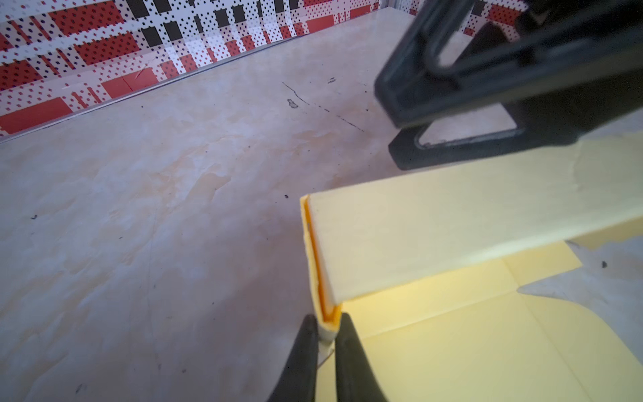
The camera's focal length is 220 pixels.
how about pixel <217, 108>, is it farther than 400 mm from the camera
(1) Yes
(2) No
(2) No

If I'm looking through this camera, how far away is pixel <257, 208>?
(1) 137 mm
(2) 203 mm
(2) 203 mm

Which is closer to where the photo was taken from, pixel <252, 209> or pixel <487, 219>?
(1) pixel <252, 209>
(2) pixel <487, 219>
(2) pixel <487, 219>

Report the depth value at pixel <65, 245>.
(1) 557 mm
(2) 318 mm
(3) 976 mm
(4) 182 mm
(4) 182 mm

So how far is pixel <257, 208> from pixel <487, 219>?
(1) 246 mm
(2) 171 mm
(2) 171 mm

